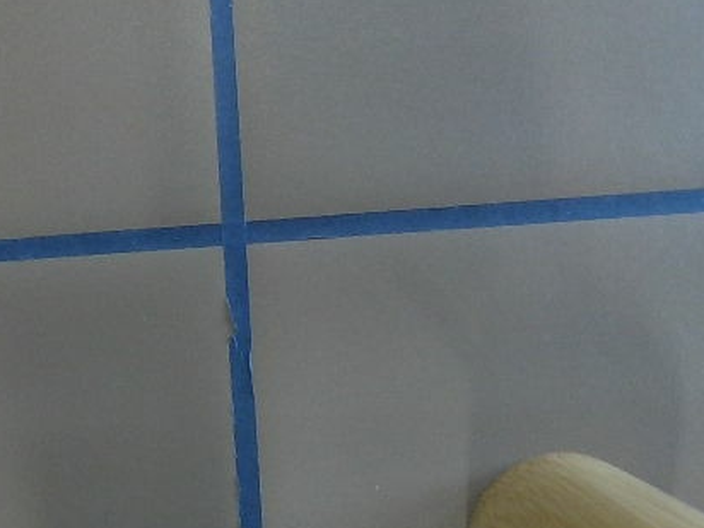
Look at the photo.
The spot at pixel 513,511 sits 30.0cm from the camera.
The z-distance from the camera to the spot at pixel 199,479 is 33.8cm.
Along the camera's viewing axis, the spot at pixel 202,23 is 34.7cm out.
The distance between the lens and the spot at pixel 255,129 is 34.6cm.
